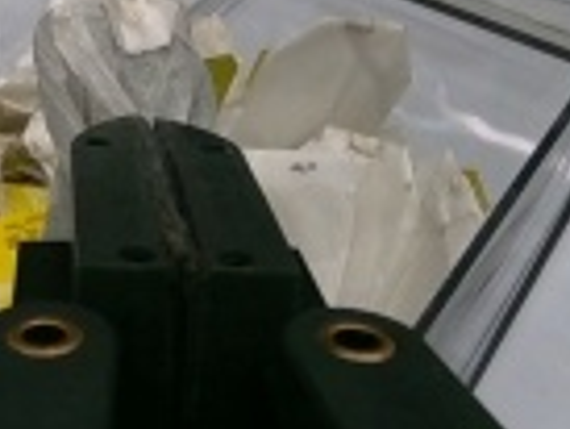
nearer the camera, the point at [293, 106] or the point at [268, 231] - the point at [268, 231]
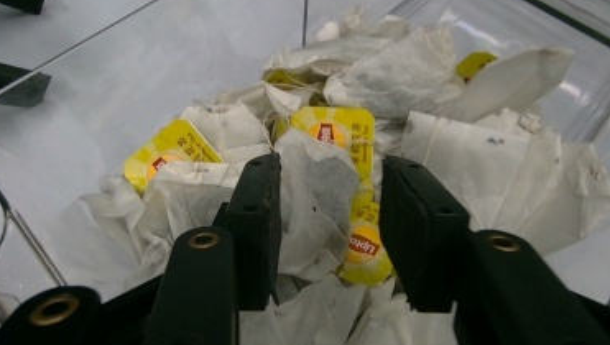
nearer the camera, the point at [439, 260] or the point at [125, 107] - the point at [439, 260]
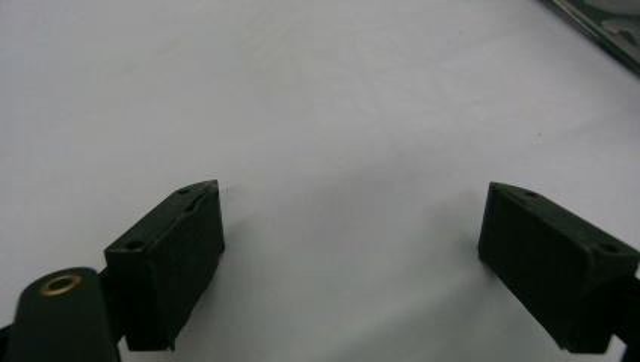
nearer the camera, the point at [190, 156] or the point at [33, 61] - the point at [190, 156]
